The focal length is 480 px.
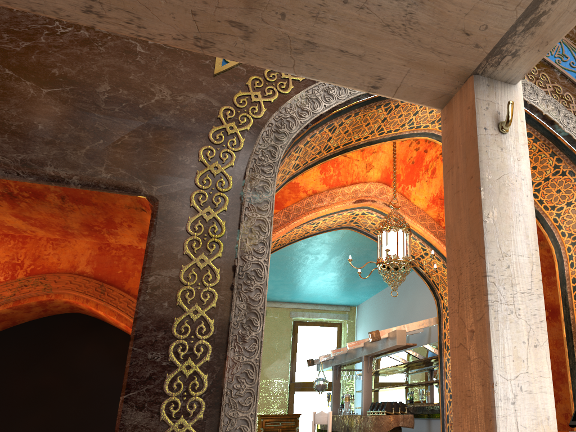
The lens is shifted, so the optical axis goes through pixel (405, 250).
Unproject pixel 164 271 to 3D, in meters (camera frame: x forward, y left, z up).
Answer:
(3.09, 1.54, -0.14)

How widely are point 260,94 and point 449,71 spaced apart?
8.16 ft

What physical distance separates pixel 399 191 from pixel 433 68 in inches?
235

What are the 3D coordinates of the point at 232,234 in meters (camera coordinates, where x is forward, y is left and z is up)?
(3.33, 1.19, 0.11)

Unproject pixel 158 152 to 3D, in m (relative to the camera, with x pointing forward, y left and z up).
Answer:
(3.30, 1.70, 0.68)

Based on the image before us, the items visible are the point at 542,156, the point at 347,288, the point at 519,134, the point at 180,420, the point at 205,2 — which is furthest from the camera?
the point at 347,288

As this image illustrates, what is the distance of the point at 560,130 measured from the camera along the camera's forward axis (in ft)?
16.3

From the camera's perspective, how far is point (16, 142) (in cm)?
298

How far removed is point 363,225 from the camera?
8.25 metres

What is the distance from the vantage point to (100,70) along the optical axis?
130 inches

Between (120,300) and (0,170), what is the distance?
3184 millimetres

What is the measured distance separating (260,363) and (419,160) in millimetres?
5096

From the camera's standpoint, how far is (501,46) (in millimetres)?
1584

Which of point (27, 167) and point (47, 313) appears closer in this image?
point (27, 167)

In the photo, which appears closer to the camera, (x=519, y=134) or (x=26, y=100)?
(x=519, y=134)

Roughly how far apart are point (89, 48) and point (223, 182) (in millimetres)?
1299

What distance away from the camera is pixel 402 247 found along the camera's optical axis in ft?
20.5

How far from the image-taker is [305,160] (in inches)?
180

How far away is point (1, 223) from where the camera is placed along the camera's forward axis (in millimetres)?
3561

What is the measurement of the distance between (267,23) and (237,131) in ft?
7.40

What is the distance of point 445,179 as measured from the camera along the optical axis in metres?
1.81

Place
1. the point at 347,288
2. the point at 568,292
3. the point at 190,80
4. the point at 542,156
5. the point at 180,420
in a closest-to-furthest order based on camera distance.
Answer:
the point at 180,420, the point at 190,80, the point at 542,156, the point at 568,292, the point at 347,288

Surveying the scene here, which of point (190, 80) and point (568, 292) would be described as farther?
point (568, 292)
